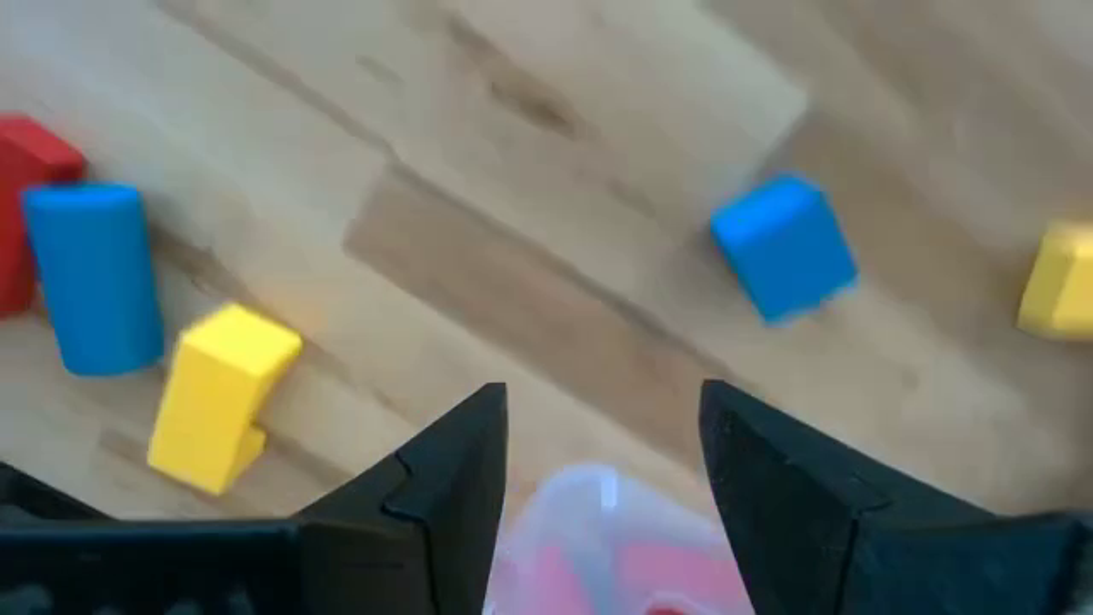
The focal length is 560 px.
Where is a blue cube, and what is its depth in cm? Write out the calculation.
Position in the image: (784, 245)
Opposite edges: (738, 274), (834, 219)
Apparent size = √((834 − 738)² + (274 − 219)²) = 111 px
True size ≈ 3.0 cm
Distance from the camera = focal length × true size / apparent size = 560 × 3.0 / 111 = 15.1 cm
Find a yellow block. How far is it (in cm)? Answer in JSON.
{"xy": [216, 393], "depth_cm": 18.9}
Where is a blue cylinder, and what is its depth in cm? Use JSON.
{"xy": [94, 272], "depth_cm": 18.0}
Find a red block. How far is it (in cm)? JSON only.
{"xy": [26, 171], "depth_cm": 18.0}
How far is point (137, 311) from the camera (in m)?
0.192
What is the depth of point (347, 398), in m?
0.223
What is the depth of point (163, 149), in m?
0.190
